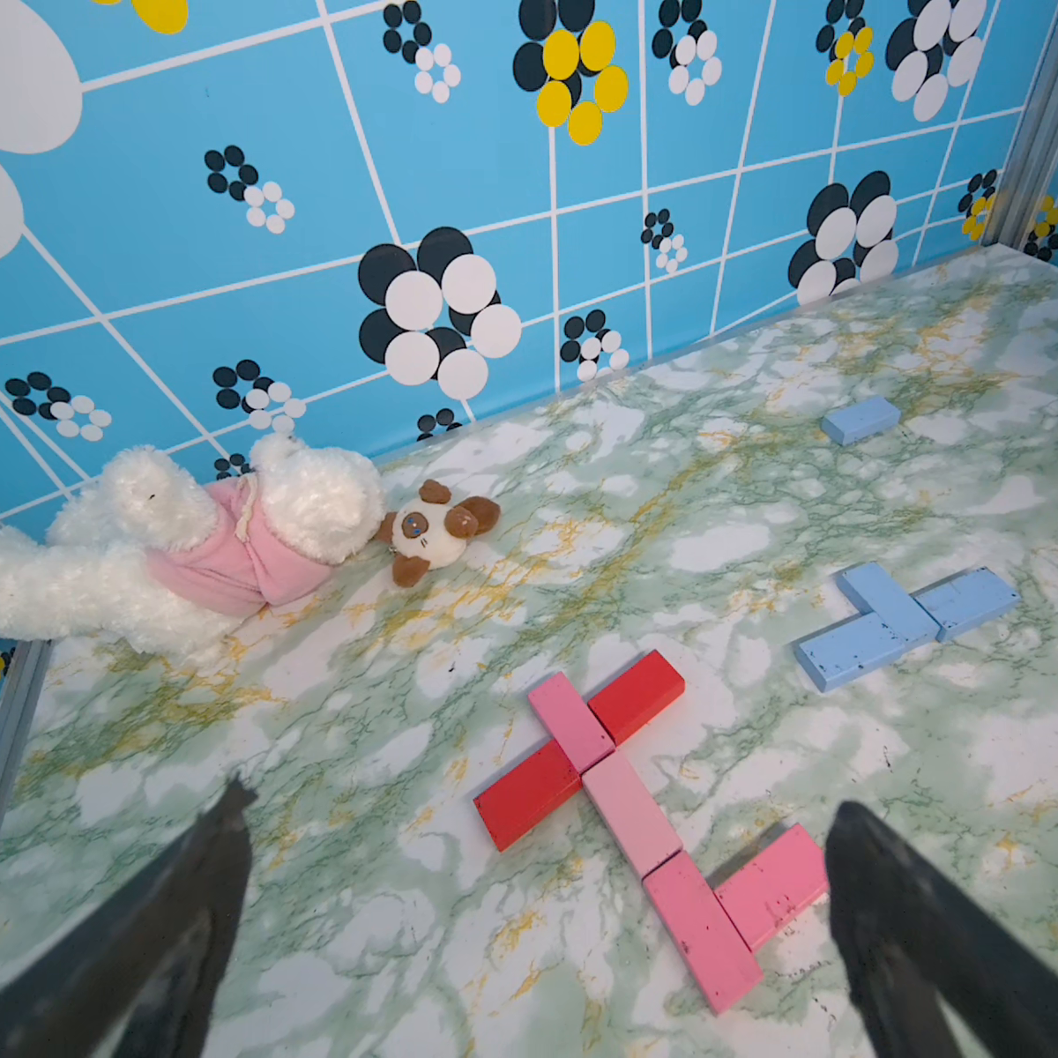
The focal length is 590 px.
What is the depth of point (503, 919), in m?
0.330
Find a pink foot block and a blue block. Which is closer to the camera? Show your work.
Pink foot block: at (777, 883), depth ≈ 31.1 cm
Blue block: at (871, 416), depth ≈ 54.2 cm
Comparison: 31.1 < 54.2
Closer to the camera: pink foot block
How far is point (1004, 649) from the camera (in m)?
0.392
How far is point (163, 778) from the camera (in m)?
0.412
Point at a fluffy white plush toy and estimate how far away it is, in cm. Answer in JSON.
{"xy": [166, 556], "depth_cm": 39.8}
